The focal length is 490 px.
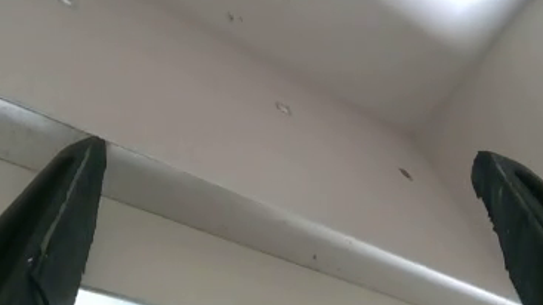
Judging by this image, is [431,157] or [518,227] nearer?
[518,227]

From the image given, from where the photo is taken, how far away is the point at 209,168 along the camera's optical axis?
143 millimetres

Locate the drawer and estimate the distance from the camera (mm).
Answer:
(275,243), 149 mm

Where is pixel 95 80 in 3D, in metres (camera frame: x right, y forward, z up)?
(-0.054, 0.148, 0.022)

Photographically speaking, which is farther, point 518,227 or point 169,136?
point 169,136

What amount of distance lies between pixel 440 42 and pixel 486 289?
0.15m

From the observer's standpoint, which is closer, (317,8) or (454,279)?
(454,279)

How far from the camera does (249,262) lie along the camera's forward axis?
0.468 feet

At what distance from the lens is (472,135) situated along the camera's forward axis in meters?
0.25

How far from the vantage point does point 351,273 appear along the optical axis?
0.16 metres

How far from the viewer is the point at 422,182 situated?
23.5 cm

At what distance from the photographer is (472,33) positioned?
0.883ft

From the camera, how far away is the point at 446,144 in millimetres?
268

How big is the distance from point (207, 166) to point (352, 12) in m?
0.15

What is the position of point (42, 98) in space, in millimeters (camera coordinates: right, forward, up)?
(-61, 127, 14)

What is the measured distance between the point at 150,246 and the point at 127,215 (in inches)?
0.44

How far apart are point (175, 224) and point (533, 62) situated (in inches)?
7.68

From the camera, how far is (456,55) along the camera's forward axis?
0.27 meters
